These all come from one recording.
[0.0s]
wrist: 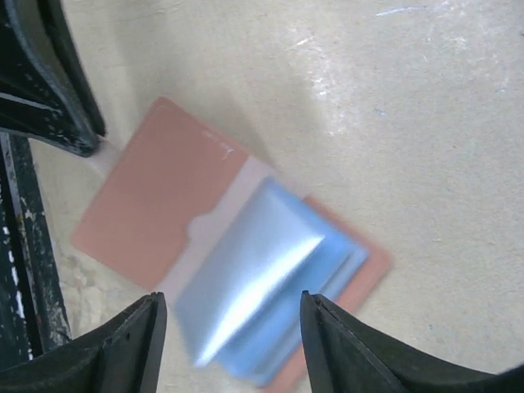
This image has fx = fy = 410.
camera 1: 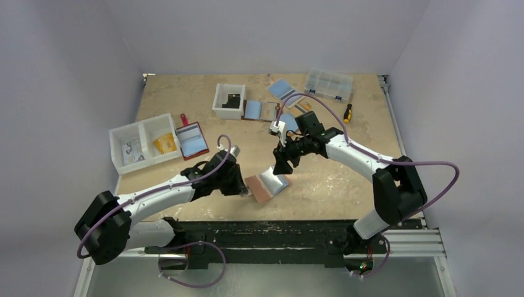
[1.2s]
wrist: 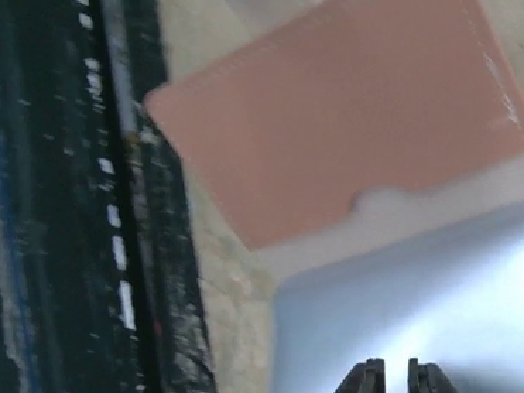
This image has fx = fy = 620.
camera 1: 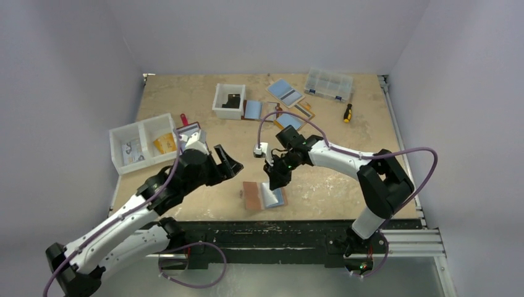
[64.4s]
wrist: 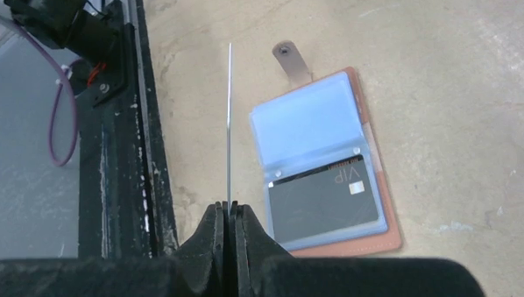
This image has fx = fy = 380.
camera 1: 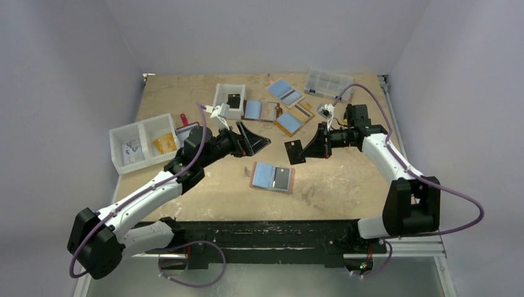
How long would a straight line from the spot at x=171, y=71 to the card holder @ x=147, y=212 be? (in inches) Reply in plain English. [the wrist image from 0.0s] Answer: The estimated distance from the card holder @ x=147, y=212 to the spot at x=171, y=71 is 3.9 in.
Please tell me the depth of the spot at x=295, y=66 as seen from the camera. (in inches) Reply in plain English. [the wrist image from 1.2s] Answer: Seen from the camera, the spot at x=295, y=66 lies at a depth of 6.7 in.
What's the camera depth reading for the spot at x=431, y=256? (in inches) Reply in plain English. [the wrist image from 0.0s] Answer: As far as I can tell, the spot at x=431, y=256 is 8.6 in from the camera.
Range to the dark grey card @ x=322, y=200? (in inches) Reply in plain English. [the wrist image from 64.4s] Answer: In camera coordinates, the dark grey card @ x=322, y=200 has a depth of 12.2 in.
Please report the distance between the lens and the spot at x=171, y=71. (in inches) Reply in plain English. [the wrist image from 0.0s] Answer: The camera is separated from the spot at x=171, y=71 by 10.7 in.
